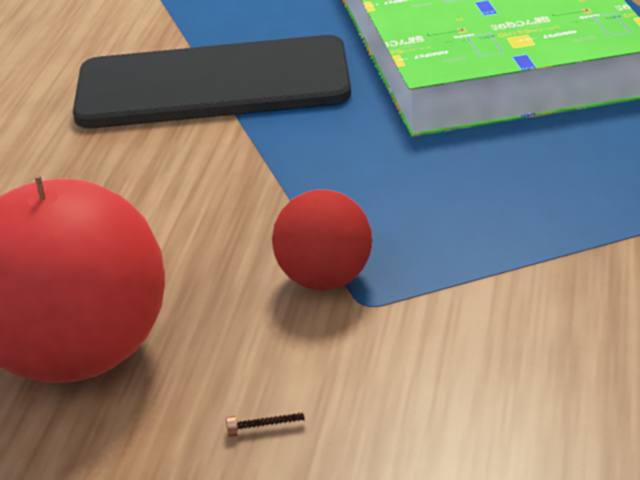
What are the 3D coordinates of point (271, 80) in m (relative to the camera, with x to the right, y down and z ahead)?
(-0.026, -0.085, 0.773)

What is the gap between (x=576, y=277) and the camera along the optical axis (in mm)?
620

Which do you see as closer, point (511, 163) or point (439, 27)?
point (511, 163)

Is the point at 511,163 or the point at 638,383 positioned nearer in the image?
the point at 638,383

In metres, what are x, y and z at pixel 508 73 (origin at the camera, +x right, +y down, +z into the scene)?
(0.093, -0.082, 0.719)

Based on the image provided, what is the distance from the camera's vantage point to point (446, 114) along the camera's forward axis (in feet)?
2.387

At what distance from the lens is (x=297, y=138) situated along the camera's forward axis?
73.6cm

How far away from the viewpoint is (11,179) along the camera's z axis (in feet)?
2.378

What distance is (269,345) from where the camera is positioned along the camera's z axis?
23.52 inches

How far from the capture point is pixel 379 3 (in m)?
0.796

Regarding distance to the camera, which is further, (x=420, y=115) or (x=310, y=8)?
(x=310, y=8)

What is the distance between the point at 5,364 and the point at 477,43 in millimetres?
313

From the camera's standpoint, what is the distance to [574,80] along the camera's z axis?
731mm

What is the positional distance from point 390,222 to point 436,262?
0.039 metres

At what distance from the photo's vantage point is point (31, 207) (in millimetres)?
555

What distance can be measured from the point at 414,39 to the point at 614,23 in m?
0.104

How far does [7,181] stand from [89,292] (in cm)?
19.9
